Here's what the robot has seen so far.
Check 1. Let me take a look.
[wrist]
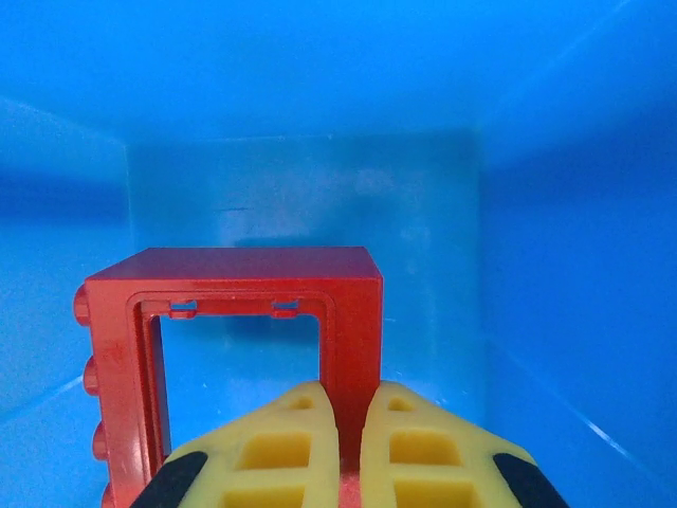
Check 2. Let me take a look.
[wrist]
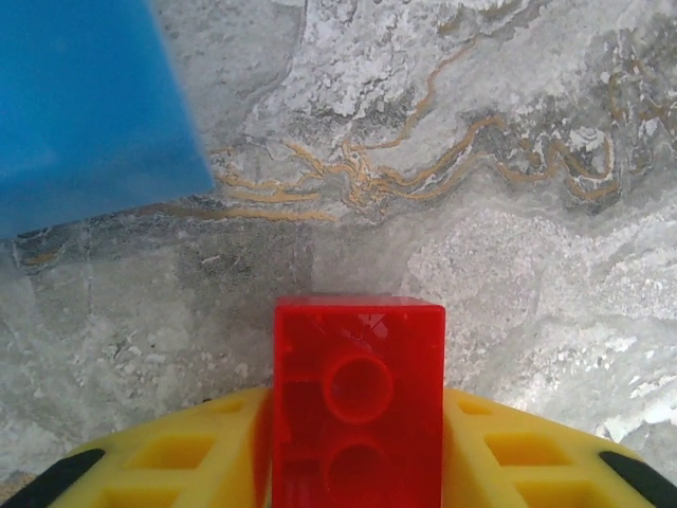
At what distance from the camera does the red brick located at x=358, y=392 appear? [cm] 7.6 cm
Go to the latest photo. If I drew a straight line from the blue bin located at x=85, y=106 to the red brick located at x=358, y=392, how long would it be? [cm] 6.1 cm
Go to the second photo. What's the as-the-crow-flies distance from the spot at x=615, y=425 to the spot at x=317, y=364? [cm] 9.5 cm
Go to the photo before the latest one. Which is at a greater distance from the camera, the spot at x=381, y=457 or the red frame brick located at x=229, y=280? the red frame brick located at x=229, y=280
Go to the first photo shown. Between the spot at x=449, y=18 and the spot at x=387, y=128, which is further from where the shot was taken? the spot at x=387, y=128
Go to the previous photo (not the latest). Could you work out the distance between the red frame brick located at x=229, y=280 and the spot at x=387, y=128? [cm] 7.9 cm
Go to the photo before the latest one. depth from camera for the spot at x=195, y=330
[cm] 14.8 cm
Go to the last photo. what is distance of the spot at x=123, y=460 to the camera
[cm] 6.1 cm
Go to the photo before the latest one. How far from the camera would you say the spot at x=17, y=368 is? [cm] 9.6 cm
